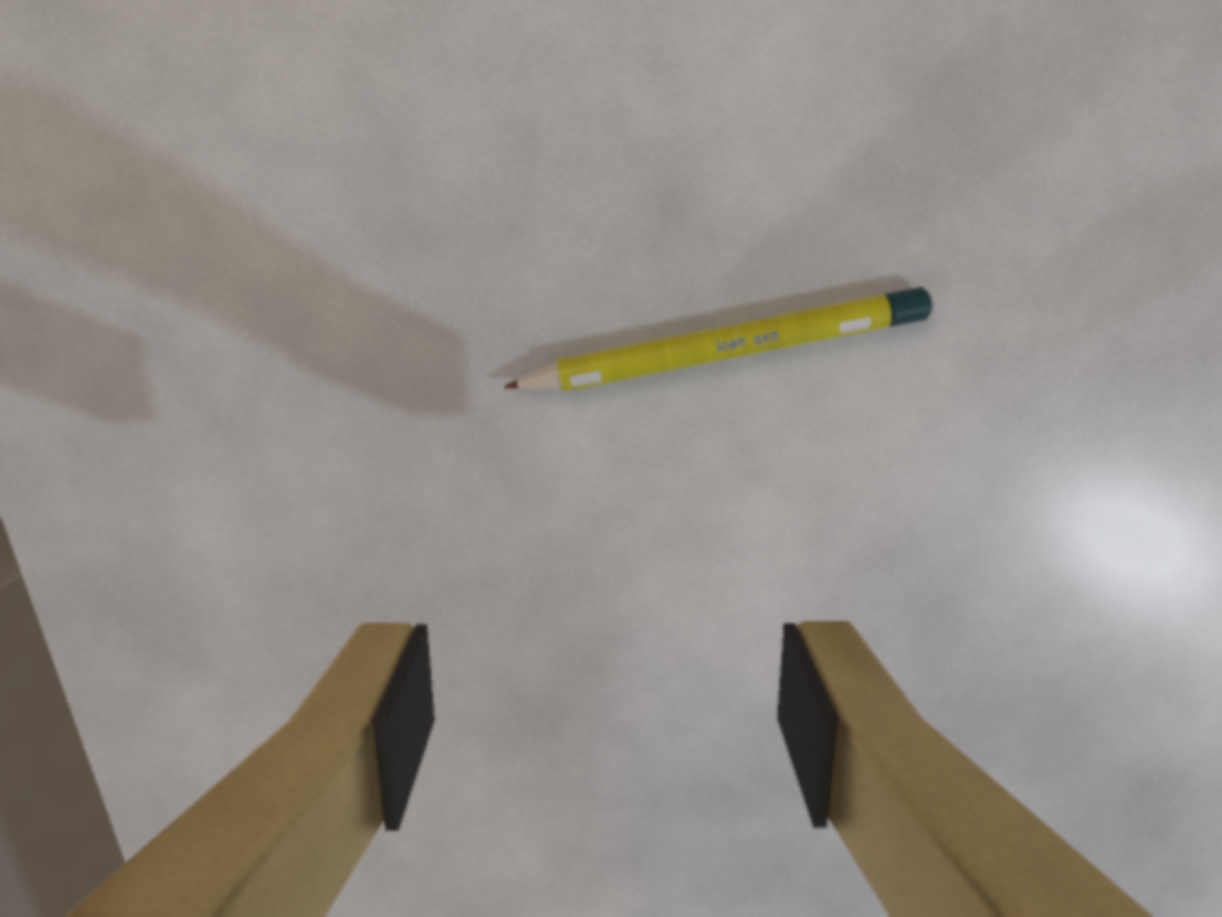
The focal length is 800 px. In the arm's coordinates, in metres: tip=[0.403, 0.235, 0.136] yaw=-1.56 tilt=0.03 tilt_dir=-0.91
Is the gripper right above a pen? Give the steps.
Pen: pixel (730, 341)
Where the gripper would land: (598, 513)
Gap right in the image ~ 0.028 m
Gap up in the image ~ 0.043 m
Image right, in the arm's axes = (cos(yaw), sin(yaw)) = (cos(-1.56), sin(-1.56)) = (0.011, -1.000)
Image up, in the arm's axes = (-sin(yaw), cos(yaw)) = (1.000, 0.011)
Move = gap right * image right + gap up * image up = 0.028 * (0.011, -1.000) + 0.043 * (1.000, 0.011) = (0.043, -0.028) m
New position = tip + move = (0.403, 0.235) + (0.043, -0.028) = (0.446, 0.207) m
Distance to move = sqrt(0.043**2 + (-0.028)**2) = 0.051 m
Lined up (within 0.02 m)? 0.051 >= 0.02, so no
